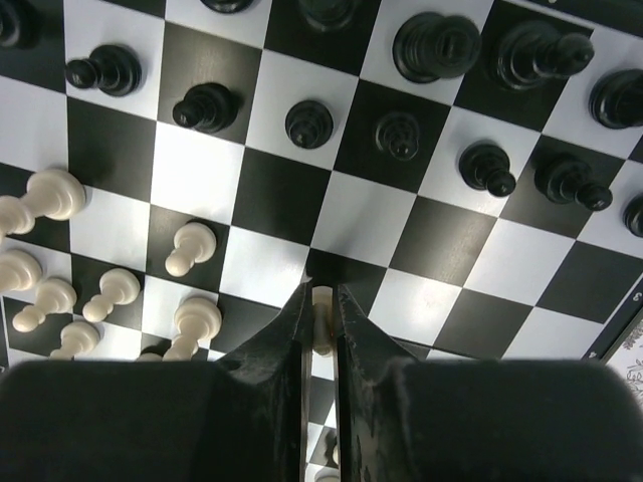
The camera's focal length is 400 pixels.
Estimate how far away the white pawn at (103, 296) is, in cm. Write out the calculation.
Real span ≈ 2.3 cm
Opposite edges: (83, 309), (136, 277)
Span in the image = √((136 − 83)² + (309 − 277)²) = 62 px
Depth = focal length × real span / span in the image = 400 × 2.3 / 62 = 14.8 cm
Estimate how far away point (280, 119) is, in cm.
13.2
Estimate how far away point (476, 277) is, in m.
0.155
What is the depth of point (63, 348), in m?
0.167
